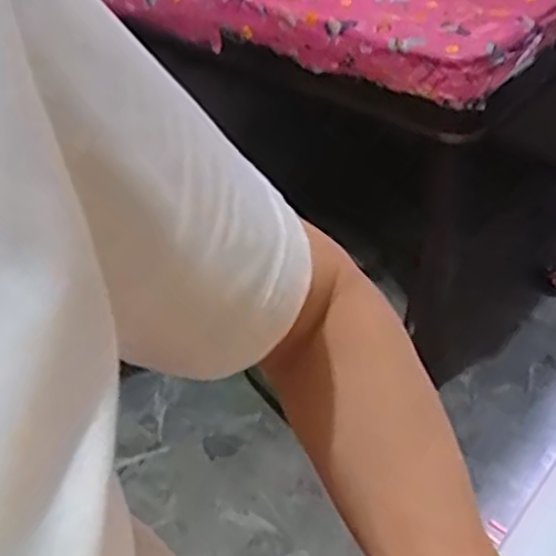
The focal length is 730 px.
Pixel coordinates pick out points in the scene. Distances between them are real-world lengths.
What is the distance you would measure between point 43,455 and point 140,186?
0.083 m

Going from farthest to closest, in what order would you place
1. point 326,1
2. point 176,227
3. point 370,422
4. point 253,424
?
point 253,424 → point 326,1 → point 370,422 → point 176,227

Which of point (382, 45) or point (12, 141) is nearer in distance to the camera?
point (12, 141)

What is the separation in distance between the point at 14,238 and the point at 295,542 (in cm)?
132.1

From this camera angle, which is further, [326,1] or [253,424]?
[253,424]

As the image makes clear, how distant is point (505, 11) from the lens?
4.034 feet

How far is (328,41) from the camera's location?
1.224m

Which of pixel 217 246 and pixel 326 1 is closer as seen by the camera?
pixel 217 246

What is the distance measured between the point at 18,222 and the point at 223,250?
77mm

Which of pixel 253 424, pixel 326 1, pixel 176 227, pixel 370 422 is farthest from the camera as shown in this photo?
pixel 253 424

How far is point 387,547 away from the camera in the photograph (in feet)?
0.918

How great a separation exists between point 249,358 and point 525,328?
186.5 cm

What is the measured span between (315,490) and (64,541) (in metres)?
1.319

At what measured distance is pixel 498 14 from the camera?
1.221 meters

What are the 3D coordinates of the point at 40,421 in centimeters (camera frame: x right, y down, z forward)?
(-5.3, 3.2, 16.7)

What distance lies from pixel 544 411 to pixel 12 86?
177.0cm

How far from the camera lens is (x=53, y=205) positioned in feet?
0.595

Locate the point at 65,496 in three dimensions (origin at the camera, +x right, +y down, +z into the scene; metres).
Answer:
(-0.048, 0.050, 0.168)

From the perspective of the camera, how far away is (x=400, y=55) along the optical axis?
112.3cm

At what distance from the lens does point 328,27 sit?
1.227m

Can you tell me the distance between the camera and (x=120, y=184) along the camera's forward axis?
211mm

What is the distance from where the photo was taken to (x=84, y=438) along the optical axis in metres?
0.177

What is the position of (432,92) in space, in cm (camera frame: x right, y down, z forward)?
(24.0, -28.7, 111.8)
